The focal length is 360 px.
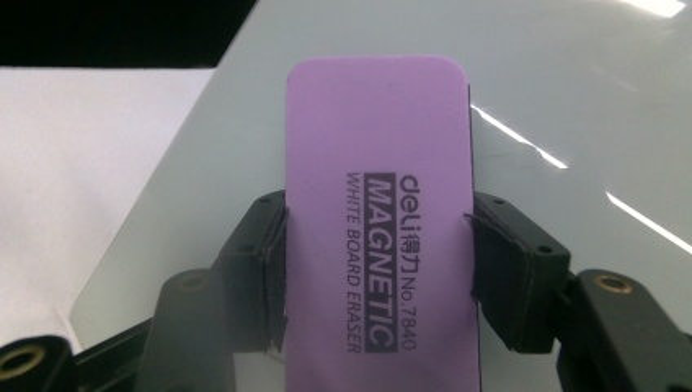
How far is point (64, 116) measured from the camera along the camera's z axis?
1.104ft

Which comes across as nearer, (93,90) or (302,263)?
(302,263)

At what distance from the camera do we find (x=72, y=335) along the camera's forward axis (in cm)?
21.2

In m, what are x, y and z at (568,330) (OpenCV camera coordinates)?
(0.042, 0.025, 0.065)

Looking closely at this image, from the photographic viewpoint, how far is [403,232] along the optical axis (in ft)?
0.278

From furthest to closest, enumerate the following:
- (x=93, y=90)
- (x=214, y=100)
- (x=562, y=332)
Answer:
(x=93, y=90), (x=214, y=100), (x=562, y=332)

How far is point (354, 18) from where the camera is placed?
149 mm

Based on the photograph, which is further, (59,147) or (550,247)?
(59,147)

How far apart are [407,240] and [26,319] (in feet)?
0.809

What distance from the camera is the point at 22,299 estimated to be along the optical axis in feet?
0.706

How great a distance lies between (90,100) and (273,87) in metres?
0.316

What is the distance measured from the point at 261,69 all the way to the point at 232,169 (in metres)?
0.048

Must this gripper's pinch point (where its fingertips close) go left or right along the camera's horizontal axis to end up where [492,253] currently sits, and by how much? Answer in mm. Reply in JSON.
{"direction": "right", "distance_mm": 24}

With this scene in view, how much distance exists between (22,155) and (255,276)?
0.333 metres

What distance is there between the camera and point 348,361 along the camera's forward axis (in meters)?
0.081

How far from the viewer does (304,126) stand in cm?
8.9

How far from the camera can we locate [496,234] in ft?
0.250

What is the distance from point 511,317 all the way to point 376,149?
47 mm

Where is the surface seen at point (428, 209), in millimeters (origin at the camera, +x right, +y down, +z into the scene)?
(20, 3, 85)

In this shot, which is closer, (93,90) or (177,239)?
(177,239)

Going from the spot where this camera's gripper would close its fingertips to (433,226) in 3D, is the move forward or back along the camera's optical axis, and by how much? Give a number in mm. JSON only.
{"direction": "back", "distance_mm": 27}

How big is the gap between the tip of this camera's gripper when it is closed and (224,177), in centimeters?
8.9

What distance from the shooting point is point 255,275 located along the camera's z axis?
6.9cm

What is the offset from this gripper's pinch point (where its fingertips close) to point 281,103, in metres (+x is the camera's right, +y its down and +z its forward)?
(-0.037, -0.048, 0.046)

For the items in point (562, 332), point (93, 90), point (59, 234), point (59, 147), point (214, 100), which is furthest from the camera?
point (93, 90)

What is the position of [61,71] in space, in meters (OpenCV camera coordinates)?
(-0.309, -0.135, 0.383)
